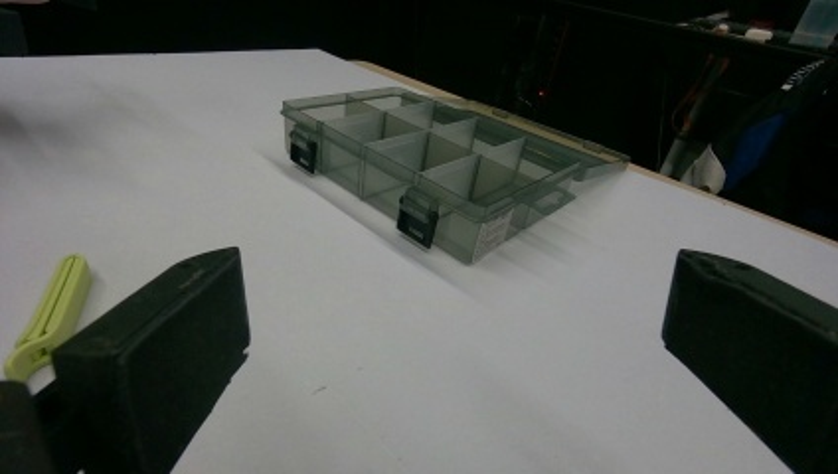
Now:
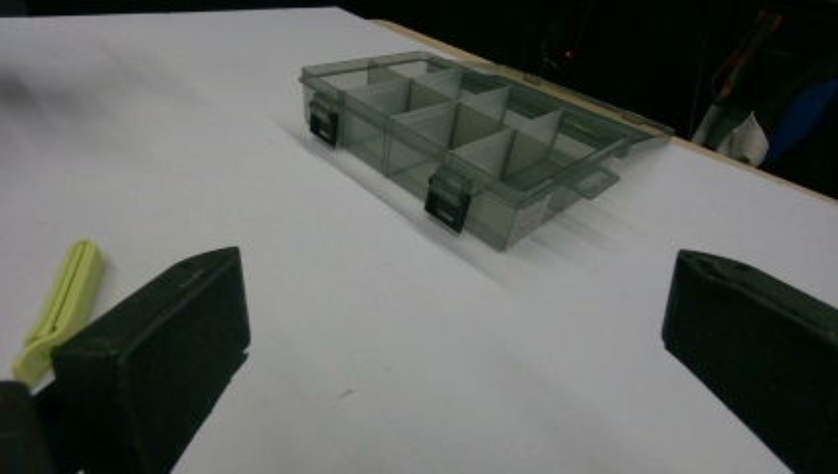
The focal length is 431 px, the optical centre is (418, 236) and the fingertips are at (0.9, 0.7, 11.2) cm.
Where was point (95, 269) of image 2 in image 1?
[83, 281]
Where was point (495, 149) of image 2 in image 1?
[462, 172]
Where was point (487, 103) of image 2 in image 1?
[455, 133]
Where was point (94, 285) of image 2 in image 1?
[82, 296]
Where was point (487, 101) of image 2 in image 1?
[455, 131]
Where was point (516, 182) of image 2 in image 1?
[482, 202]
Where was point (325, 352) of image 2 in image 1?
[301, 354]
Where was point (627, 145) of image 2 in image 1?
[583, 168]
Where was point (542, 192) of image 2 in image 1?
[503, 209]
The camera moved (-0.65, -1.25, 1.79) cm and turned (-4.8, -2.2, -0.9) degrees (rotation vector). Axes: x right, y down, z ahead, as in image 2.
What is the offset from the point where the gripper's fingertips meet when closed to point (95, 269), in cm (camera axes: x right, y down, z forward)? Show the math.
Match in image 1: (83, 281)
Lens distortion: small
With the camera's turn undone = (83, 281) rotated by (4.8, 2.2, 0.9) degrees = (110, 239)
Parallax in y = 239 - 269 = -30 px
Pixels from centre = 239 - 236 = 3 px
Depth = (focal length * move down - pixels from centre * move ahead) / parallax = (431 * (-1.25) - 3 * 1.79) / (-30) = (-538.75 - 5.37) / (-30) = -544.12 / (-30) = 18.1 cm
Right of the camera = (x - centre x) * depth / focal length = (95 - 418) * 18.1 / 431 = -13.6 cm
Down from the camera = (y - centre y) * depth / focal length = (269 - 236) * 18.1 / 431 = 1.4 cm
From the fingertips = (right, down, depth) - fingertips = (-13.6, 1.4, 18.1) - (0.9, 0.7, 11.2) = (-14.5, 0.7, 6.9) cm
Would closing now pinch that exact spot? no
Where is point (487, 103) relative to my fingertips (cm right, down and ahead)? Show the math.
Match in image 1: (455, 133)
Lens distortion: small
With the camera's turn undone = (455, 133) rotated by (4.8, 2.2, 0.9) degrees = (475, 94)
Parallax in x = 475 - 487 = -12 px
Pixels from centre = 475 - 418 = 57 px
Depth = (focal length * move right - pixels from centre * move ahead) / parallax = (431 * (-0.65) - 57 * 1.79) / (-12) = (-280.15 - 102.03) / (-12) = -382.18 / (-12) = 31.8 cm
Right of the camera = (x - centre x) * depth / focal length = (487 - 418) * 31.8 / 431 = 5.1 cm
Down from the camera = (y - centre y) * depth / focal length = (103 - 236) * 31.8 / 431 = -9.8 cm
From the fingertips = (right, down, depth) - fingertips = (5.1, -9.8, 31.8) - (0.9, 0.7, 11.2) = (4.2, -10.5, 20.6) cm
Would closing now pinch that exact spot? no
